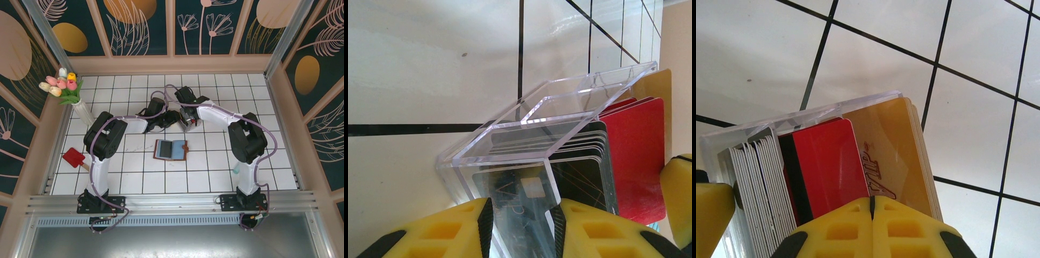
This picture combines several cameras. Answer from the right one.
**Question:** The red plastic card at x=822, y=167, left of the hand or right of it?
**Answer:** From what I can see, left.

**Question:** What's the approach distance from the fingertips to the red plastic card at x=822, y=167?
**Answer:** It's 15 millimeters.

